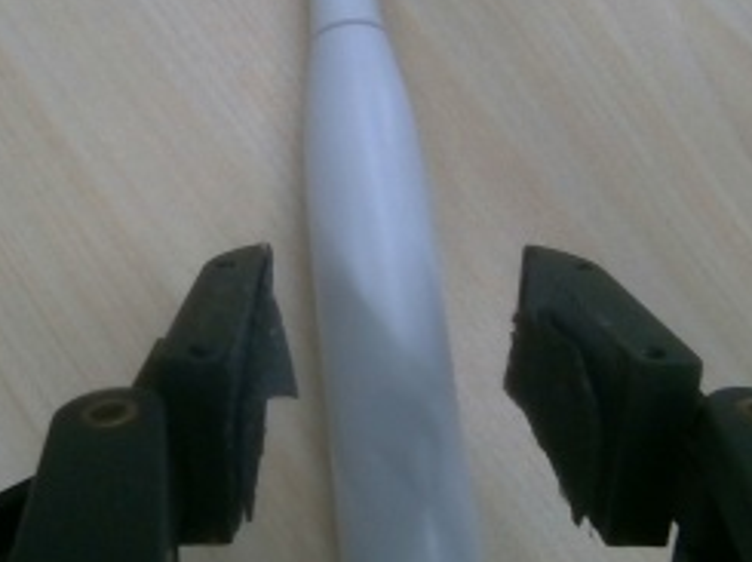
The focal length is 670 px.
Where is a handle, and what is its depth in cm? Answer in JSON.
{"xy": [369, 173], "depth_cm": 13.4}
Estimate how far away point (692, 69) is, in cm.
16.6
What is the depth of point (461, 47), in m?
0.158
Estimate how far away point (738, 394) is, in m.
0.069
